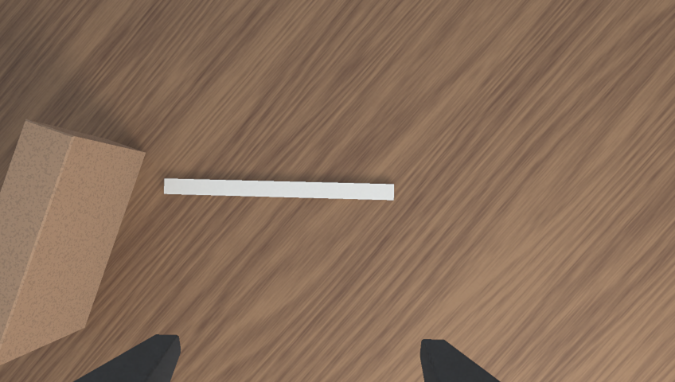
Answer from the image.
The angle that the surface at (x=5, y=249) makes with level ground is 0 degrees.
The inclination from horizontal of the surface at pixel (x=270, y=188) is 0 degrees.
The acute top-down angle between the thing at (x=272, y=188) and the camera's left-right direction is 2 degrees.
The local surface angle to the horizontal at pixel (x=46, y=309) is 90 degrees.
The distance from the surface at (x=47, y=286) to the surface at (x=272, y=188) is 134 millimeters.
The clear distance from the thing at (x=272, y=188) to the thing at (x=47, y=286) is 19 millimeters.
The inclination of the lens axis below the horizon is 86 degrees.
